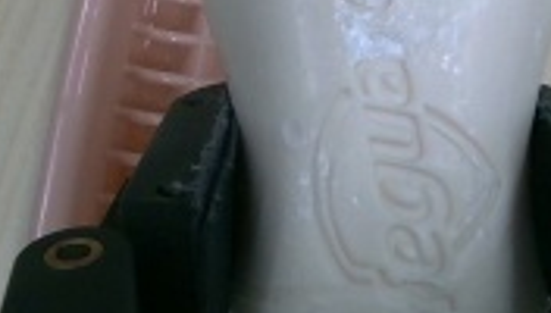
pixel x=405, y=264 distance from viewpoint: 7.0 cm
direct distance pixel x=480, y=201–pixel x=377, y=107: 1.5 cm
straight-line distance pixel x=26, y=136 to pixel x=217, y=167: 11.5 cm
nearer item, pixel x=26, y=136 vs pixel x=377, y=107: Pixel x=377, y=107
